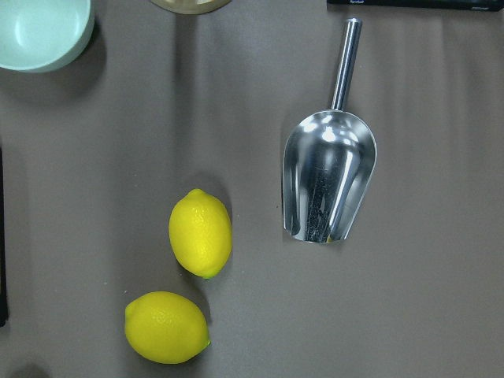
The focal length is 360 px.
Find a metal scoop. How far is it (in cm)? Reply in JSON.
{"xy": [329, 155], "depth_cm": 38.6}
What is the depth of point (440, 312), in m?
0.422
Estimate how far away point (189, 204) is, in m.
0.365
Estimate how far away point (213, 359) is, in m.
0.414
